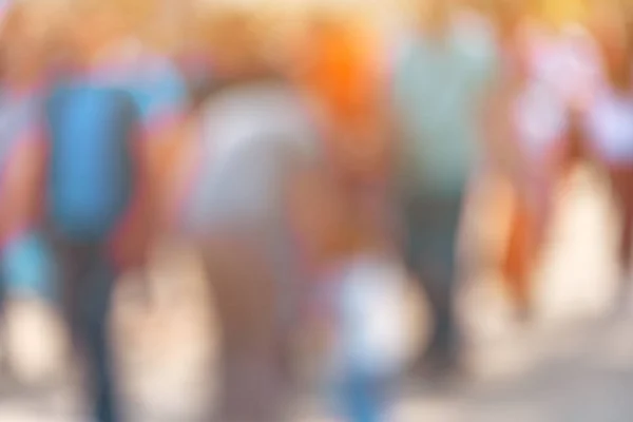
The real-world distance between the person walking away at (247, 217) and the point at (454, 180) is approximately 0.68 m.
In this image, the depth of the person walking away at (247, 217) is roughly 4.63 m.
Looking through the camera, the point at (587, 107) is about 4.83 m away.
